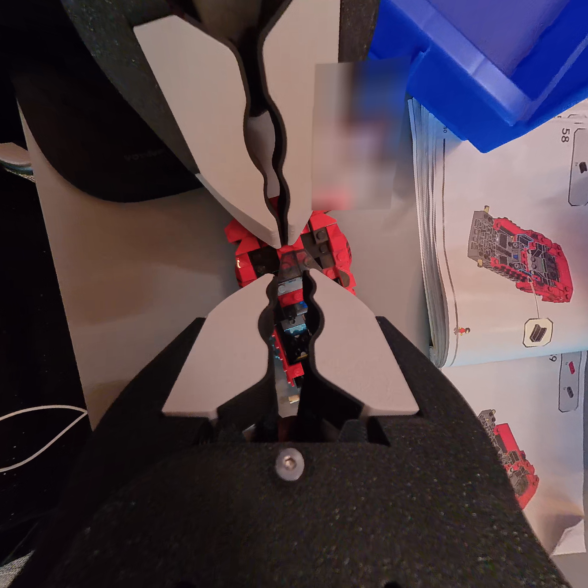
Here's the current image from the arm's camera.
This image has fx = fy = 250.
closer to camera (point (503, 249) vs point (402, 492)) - Point (402, 492)
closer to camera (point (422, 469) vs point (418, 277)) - Point (422, 469)
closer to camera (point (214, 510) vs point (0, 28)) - Point (214, 510)
